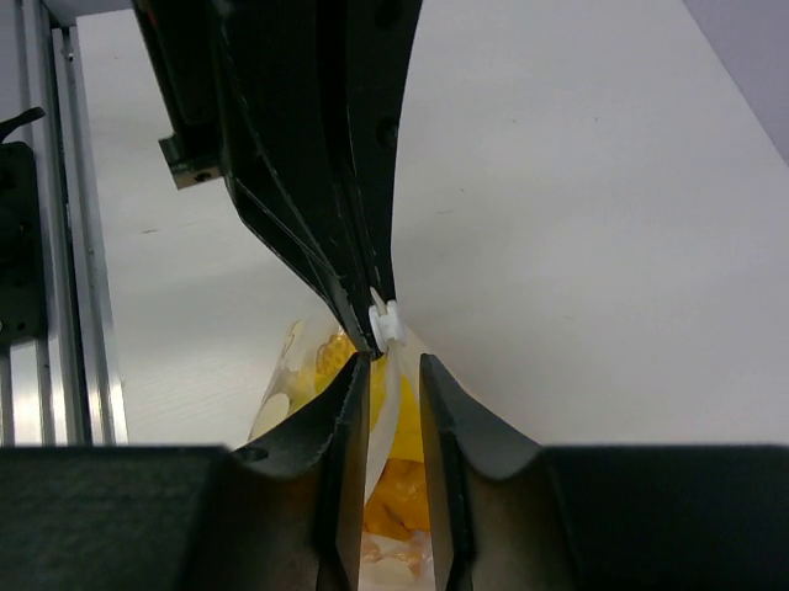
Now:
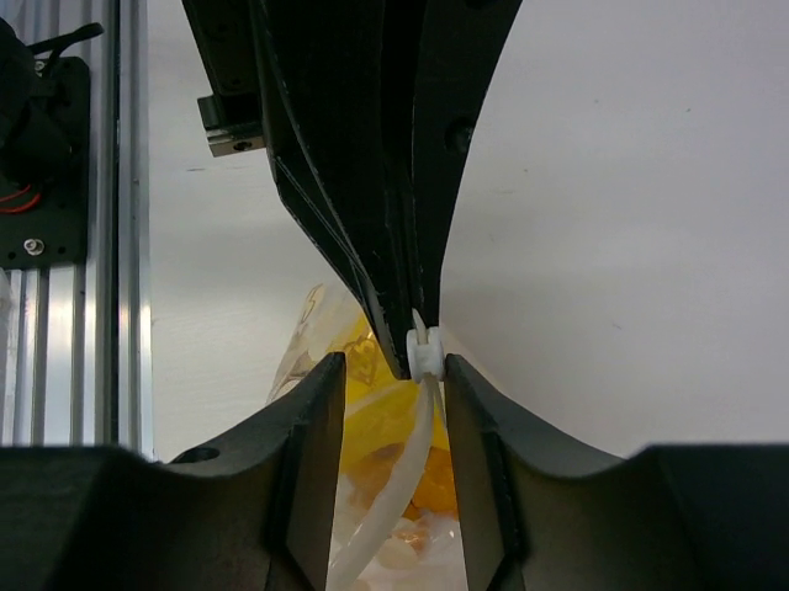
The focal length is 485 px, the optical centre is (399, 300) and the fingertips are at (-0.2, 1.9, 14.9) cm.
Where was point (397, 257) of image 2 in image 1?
[348, 245]
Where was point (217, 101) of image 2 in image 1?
[178, 139]
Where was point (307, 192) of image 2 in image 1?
[266, 204]
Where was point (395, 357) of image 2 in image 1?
[362, 336]
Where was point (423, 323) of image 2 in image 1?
[381, 298]
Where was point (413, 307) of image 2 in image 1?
[371, 286]
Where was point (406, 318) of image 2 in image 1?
[366, 297]
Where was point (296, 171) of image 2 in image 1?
[254, 188]
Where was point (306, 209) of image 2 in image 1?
[266, 221]
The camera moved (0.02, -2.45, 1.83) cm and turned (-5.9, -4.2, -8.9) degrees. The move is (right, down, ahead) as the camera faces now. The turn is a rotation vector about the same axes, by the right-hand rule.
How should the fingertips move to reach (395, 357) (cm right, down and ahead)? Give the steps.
Match in image 1: (362, 336)
Lens distortion: small
Corrected for the turn = (362, 336) rotated by (5.9, 4.2, 8.9) degrees = (396, 283)
Parallax in y = 283 - 357 = -74 px
Pixels from centre = 283 - 300 = -17 px
Depth = (focal length * move down - pixels from centre * move ahead) / parallax = (485 * (-2.45) - (-17) * 1.83) / (-74) = (-1188.25 - (-31.11)) / (-74) = -1157.14 / (-74) = 15.6 cm
Right of the camera = (x - centre x) * depth / focal length = (395 - 399) * 15.6 / 485 = -0.1 cm
Down from the camera = (y - centre y) * depth / focal length = (357 - 300) * 15.6 / 485 = 1.8 cm
From the fingertips = (right, down, depth) - fingertips = (-0.1, 1.8, 15.6) - (-0.2, 1.9, 14.9) = (0.1, -0.1, 0.7) cm
Between the fingers? maybe
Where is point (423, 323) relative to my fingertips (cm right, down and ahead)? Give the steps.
Match in image 1: (381, 298)
Lens distortion: small
Corrected for the turn = (381, 298) rotated by (5.9, 4.2, 8.9) degrees = (421, 248)
Parallax in y = 248 - 323 = -75 px
Pixels from centre = 248 - 300 = -52 px
Depth = (focal length * move down - pixels from centre * move ahead) / parallax = (485 * (-2.45) - (-52) * 1.83) / (-75) = (-1188.25 - (-95.16)) / (-75) = -1093.09 / (-75) = 14.6 cm
Right of the camera = (x - centre x) * depth / focal length = (423 - 399) * 14.6 / 485 = 0.7 cm
Down from the camera = (y - centre y) * depth / focal length = (323 - 300) * 14.6 / 485 = 0.7 cm
From the fingertips = (right, down, depth) - fingertips = (0.7, 0.7, 14.6) - (-0.2, 1.9, 14.9) = (0.9, -1.2, -0.3) cm
Between the fingers? maybe
